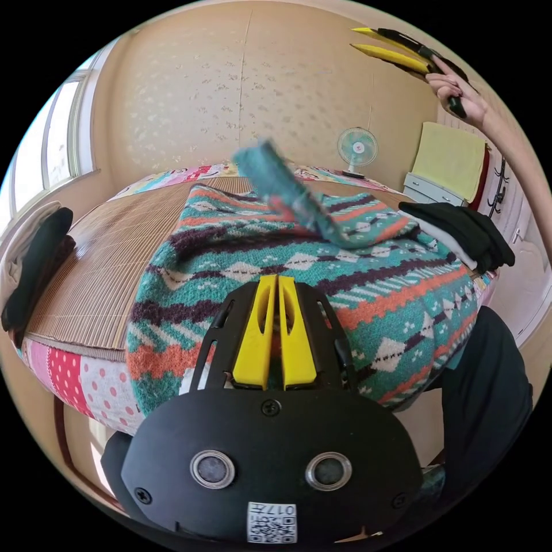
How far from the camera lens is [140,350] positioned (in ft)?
0.357

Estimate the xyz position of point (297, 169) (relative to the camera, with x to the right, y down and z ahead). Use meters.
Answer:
(0.179, -1.062, 1.303)

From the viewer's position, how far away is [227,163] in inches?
56.69

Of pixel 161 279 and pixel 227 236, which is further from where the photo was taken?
pixel 227 236

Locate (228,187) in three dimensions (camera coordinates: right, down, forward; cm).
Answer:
(-22.6, -42.8, 64.1)

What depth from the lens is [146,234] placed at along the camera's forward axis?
12.02 inches

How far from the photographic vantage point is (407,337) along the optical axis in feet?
0.516

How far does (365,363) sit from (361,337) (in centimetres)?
2.8

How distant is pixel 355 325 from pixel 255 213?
0.923 feet

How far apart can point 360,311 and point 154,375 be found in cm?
22.3

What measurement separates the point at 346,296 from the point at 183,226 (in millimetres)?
267

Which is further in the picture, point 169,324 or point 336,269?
point 336,269

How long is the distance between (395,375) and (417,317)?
0.087 metres

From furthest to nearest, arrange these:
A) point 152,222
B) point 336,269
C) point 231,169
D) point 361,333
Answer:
point 231,169 → point 152,222 → point 336,269 → point 361,333

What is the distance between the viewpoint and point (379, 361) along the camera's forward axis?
0.145 m

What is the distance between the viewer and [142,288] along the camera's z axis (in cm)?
14.8

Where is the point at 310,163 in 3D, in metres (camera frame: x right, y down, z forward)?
(0.375, -1.384, 1.572)

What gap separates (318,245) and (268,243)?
0.087 meters

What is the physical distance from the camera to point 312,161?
1.553m

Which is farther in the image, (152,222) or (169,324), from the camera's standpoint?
(152,222)

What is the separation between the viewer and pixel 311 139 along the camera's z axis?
54.04 inches

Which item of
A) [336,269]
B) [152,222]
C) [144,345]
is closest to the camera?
[144,345]

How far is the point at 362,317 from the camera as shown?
17.3cm
